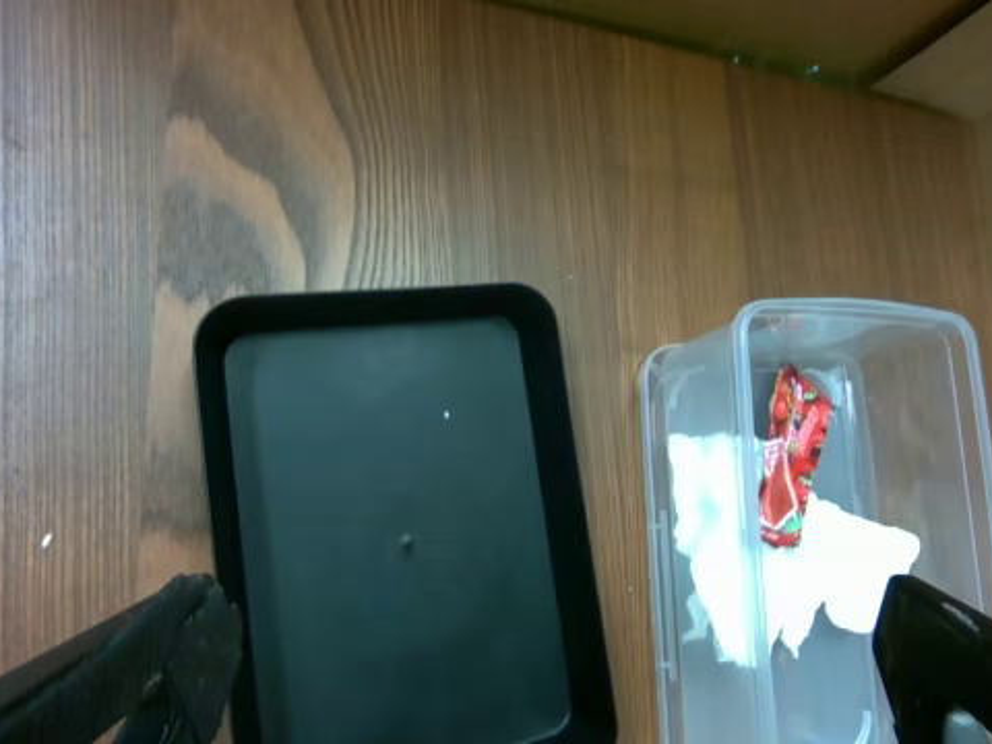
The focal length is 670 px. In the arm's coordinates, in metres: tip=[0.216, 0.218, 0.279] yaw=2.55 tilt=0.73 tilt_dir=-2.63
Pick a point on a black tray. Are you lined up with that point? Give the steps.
Black tray: at (397, 497)
Going straight down, the gripper lands at: (347, 525)
Offset right in the picture ≈ 0.026 m
Offset up in the picture ≈ 0.015 m
Picture right, in the arm's axes = (cos(yaw), sin(yaw)) = (cos(2.55), sin(2.55)) = (-0.830, 0.558)
Picture up, in the arm's axes = (-sin(yaw), cos(yaw)) = (-0.558, -0.830)
Move = offset right · picture right + offset up · picture up = 0.026 · (-0.830, 0.558) + 0.015 · (-0.558, -0.830) = (-0.030, 0.002) m
Target = tip + move = (0.216, 0.218) + (-0.030, 0.002) = (0.186, 0.220) m
Distance to move = √((-0.030)² + 0.002²) = 0.030 m
Lined up (within 0.02 m)? 0.030 ≥ 0.02, so no
